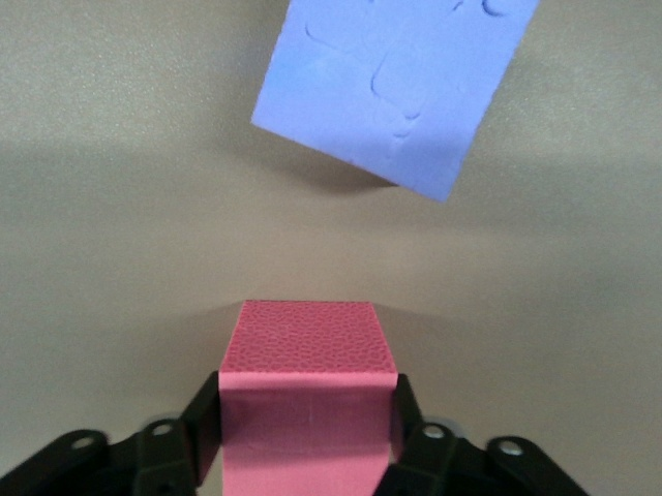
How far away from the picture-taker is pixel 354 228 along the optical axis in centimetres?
17.8

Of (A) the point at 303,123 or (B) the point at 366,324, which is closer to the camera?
(A) the point at 303,123

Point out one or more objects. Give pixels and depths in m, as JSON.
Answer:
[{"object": "purple block", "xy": [398, 87], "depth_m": 0.109}, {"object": "red block", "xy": [307, 357], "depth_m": 0.139}]

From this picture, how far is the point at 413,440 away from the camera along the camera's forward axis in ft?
0.360

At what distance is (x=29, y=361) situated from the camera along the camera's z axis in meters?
0.186

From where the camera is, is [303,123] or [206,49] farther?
[206,49]

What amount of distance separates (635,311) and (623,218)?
0.164 ft

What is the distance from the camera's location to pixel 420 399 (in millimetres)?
204

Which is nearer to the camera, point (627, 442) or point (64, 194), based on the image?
point (64, 194)

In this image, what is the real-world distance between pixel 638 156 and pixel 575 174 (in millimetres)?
29

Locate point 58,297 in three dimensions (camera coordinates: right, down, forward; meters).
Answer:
(-0.124, 0.020, 0.178)

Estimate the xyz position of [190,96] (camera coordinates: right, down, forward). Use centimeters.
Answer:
(-5.7, -6.2, 15.9)

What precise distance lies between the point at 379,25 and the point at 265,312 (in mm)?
115

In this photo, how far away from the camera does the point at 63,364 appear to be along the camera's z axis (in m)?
0.187

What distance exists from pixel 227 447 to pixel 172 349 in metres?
0.070

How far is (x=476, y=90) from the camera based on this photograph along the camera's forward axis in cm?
11.0

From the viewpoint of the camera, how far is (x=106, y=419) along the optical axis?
19.6cm

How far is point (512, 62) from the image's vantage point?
6.44 inches
